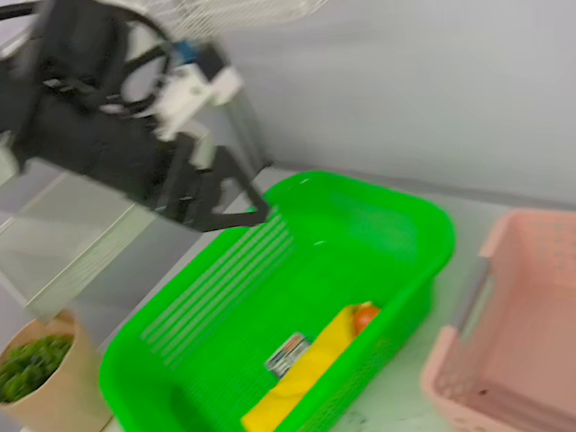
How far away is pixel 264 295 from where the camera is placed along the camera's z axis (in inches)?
25.84

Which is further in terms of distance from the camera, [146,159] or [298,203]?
[298,203]

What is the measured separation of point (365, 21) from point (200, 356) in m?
0.45

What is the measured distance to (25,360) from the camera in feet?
1.85

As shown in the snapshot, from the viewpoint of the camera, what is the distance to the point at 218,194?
371mm

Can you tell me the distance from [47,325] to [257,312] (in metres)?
0.28

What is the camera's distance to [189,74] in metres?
0.40

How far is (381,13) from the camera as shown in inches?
23.70

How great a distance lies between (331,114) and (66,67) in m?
0.49

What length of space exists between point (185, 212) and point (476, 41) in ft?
1.24

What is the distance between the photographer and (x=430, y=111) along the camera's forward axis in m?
0.65

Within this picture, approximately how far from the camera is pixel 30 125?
1.013 feet

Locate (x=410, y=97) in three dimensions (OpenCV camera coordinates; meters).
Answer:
(0.151, -0.144, 0.654)

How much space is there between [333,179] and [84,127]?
1.147ft

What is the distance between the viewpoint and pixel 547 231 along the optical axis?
1.600 ft

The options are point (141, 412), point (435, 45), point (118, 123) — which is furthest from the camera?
point (435, 45)

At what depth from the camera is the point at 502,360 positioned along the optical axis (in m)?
0.49

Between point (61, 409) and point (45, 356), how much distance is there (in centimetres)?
7.1

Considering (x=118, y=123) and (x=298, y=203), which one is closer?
(x=118, y=123)

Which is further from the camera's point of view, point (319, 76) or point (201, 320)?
point (319, 76)

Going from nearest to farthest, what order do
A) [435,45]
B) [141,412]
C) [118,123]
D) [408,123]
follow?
[118,123]
[141,412]
[435,45]
[408,123]

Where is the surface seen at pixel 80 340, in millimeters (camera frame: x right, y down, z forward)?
(-255, 144, 550)

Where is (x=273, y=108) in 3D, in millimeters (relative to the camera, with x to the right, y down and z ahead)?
(-31, -177, 842)
